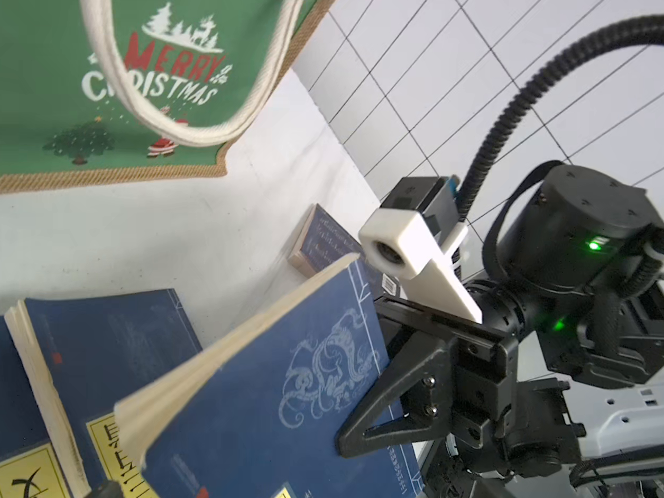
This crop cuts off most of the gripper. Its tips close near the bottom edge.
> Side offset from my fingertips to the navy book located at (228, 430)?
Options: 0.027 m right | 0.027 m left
0.027 m left
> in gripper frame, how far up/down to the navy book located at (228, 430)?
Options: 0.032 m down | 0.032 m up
0.032 m down
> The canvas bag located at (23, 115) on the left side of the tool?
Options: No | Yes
Yes
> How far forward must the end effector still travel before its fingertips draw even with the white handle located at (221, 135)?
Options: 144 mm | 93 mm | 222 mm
222 mm
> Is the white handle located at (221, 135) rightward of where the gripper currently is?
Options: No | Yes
No
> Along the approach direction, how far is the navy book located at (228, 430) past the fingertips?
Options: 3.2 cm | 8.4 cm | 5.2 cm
5.2 cm
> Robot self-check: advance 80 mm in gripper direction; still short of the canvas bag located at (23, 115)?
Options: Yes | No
Yes
